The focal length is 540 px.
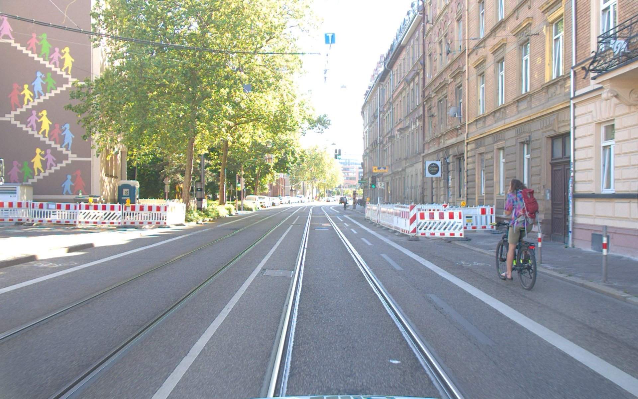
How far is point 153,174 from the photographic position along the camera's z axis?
259 ft

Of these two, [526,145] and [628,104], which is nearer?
[628,104]

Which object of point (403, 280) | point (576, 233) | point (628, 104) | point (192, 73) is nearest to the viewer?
point (403, 280)

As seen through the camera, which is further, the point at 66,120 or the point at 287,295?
the point at 66,120

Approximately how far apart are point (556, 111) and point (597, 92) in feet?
9.07

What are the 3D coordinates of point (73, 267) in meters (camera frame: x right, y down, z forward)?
(-5.36, 1.44, 11.48)

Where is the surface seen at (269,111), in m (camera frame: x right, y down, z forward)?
(-3.90, -5.77, 38.39)

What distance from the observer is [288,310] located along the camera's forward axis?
7.28m

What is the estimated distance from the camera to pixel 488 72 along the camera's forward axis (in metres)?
24.2

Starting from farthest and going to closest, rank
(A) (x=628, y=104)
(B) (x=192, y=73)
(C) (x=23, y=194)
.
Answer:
1. (B) (x=192, y=73)
2. (C) (x=23, y=194)
3. (A) (x=628, y=104)

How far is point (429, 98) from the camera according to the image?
118 feet

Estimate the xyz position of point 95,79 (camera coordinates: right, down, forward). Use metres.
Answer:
(-13.48, -6.56, 31.60)

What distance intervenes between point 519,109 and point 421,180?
19.1m

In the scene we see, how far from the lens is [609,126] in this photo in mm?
14934

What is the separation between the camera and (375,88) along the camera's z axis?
221 feet

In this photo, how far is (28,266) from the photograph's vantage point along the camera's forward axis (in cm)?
1145

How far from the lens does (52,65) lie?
3060cm

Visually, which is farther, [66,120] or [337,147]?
[337,147]

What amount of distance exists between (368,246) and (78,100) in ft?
74.9

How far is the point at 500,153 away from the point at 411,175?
67.0ft

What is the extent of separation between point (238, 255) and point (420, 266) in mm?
4757

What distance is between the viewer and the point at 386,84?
5772 cm

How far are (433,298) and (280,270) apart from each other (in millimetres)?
4023
